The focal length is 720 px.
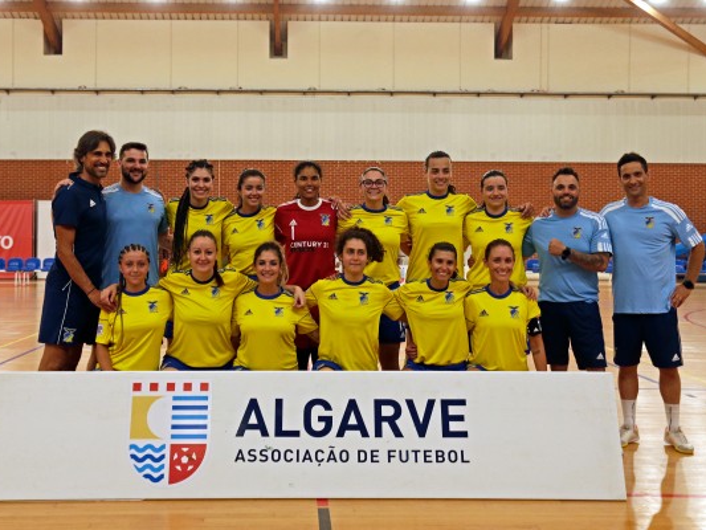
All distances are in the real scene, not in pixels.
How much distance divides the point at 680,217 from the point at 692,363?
4.25 m

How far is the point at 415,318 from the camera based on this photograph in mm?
4405

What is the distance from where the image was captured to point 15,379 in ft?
11.4

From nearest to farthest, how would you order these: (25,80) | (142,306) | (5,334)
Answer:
(142,306)
(5,334)
(25,80)

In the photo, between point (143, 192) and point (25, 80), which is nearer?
point (143, 192)

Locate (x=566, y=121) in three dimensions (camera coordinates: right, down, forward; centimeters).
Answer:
(650, -439, 2202)

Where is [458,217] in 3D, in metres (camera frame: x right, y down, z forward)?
(0.74, -0.33, 5.05)

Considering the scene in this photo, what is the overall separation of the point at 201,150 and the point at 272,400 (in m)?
19.2

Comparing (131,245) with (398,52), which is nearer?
(131,245)

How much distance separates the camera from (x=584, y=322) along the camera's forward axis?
4.73 meters

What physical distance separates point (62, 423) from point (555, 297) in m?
3.11

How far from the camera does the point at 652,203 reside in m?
4.91

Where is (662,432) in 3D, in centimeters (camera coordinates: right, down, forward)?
(225, 122, 525)

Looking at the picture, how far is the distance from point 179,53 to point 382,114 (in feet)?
21.0

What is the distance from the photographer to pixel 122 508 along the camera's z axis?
3.37 m

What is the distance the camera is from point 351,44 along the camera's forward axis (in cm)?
2160

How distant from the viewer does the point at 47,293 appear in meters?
4.23

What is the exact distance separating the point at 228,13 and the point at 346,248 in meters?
18.6

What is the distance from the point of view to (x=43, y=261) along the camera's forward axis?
22.2 metres

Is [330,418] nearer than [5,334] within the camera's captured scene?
Yes

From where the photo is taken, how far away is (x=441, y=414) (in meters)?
3.56

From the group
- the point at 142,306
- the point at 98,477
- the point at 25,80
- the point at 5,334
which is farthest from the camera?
the point at 25,80

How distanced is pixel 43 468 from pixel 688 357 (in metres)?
7.90
